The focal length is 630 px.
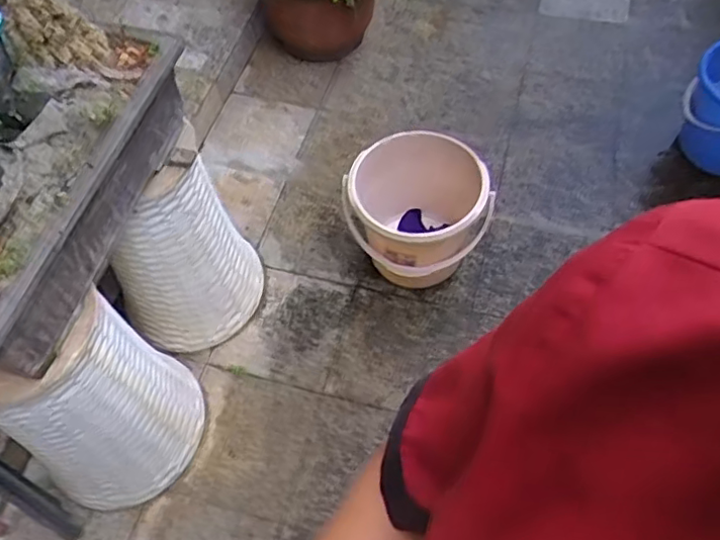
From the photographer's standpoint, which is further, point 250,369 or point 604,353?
point 250,369

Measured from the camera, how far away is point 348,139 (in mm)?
2002

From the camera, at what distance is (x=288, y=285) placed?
1711mm

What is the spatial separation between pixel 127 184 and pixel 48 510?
0.690 m

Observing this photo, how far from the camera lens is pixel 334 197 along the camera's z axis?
73.51 inches

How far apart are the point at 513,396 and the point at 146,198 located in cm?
103.7

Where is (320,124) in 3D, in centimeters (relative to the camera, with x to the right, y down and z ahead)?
(-13.1, -47.5, 206.6)

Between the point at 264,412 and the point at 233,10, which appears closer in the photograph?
the point at 264,412

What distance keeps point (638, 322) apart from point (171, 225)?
1.170 m

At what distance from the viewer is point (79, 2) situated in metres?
2.298

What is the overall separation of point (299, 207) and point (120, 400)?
0.846 m

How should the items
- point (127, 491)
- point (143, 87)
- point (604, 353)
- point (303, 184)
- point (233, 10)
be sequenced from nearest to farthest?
point (604, 353) → point (143, 87) → point (127, 491) → point (303, 184) → point (233, 10)

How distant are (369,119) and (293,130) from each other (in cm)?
25.0

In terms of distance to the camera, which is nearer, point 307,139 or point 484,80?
point 307,139

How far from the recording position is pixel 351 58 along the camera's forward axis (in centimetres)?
223.0

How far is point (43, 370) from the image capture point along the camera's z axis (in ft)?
3.167

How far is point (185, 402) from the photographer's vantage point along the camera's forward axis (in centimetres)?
142.6

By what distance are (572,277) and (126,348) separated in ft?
3.559

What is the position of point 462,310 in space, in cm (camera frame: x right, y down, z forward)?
(27.0, 10.8, 166.2)

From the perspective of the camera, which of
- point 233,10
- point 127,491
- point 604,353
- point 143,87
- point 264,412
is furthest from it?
point 233,10

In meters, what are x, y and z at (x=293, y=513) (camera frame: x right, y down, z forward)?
(-0.145, 0.534, 1.386)

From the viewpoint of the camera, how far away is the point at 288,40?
2.129 metres

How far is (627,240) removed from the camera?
0.237 metres
